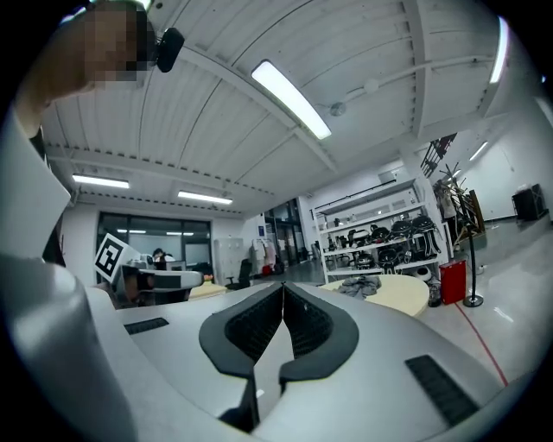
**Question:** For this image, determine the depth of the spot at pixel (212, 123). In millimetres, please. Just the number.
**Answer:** 1391

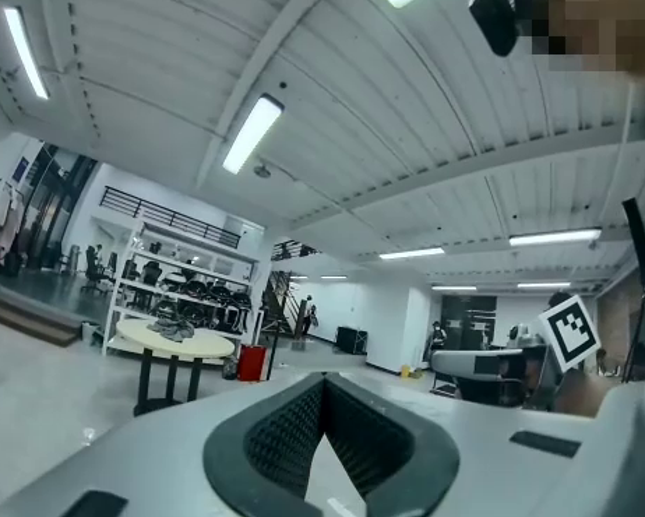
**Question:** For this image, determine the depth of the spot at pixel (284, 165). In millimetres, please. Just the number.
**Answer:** 2603

